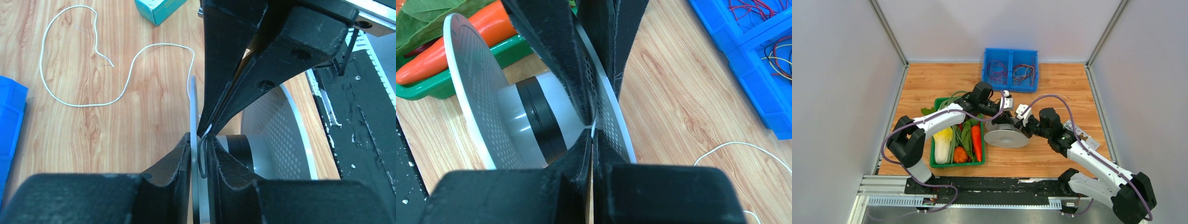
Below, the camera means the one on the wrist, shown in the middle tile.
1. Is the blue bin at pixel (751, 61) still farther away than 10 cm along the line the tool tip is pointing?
Yes
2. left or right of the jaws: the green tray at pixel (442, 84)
Left
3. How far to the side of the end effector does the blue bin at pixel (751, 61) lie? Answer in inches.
9.4 in right
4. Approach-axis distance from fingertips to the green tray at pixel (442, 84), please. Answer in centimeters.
About 8.4 cm
